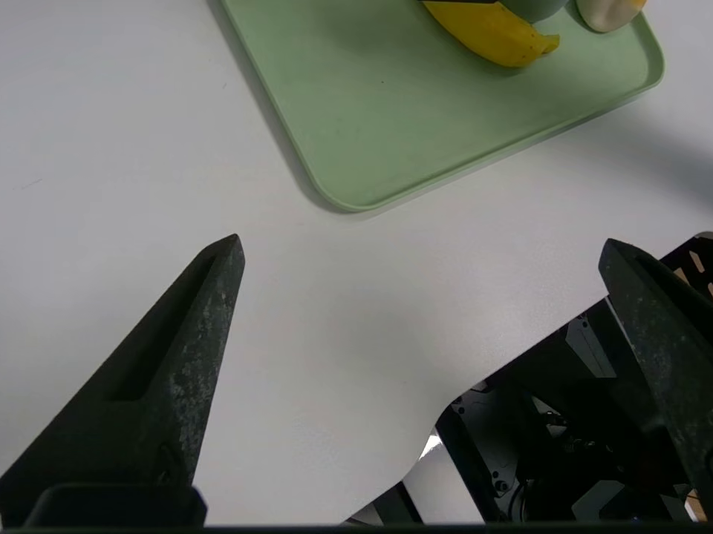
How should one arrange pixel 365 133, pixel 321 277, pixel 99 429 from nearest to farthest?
pixel 99 429, pixel 321 277, pixel 365 133

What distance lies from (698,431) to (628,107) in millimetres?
435

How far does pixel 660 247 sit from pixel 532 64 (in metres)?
0.196

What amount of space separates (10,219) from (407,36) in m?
0.292

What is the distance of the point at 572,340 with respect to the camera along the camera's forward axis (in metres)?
0.442

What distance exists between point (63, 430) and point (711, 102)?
1.960ft

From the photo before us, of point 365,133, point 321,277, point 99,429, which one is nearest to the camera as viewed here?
point 99,429

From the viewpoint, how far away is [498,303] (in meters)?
0.350

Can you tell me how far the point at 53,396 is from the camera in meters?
0.262

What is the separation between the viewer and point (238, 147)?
318mm

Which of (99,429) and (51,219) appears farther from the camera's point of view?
(51,219)

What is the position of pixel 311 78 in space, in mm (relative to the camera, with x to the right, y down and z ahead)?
(-31, -133, 340)

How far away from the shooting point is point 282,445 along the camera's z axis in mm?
289

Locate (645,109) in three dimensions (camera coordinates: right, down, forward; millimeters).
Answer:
(274, -150, 436)

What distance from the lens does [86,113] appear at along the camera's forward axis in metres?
0.296

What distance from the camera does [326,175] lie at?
329 millimetres

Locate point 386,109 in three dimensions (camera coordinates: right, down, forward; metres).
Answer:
(0.023, -0.116, 0.353)

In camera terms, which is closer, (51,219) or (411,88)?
(51,219)

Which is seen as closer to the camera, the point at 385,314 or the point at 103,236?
the point at 103,236

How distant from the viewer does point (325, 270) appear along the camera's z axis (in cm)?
31.8

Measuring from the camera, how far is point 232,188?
12.26 inches

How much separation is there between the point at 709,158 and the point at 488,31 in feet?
0.903

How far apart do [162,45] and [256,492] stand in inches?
11.24
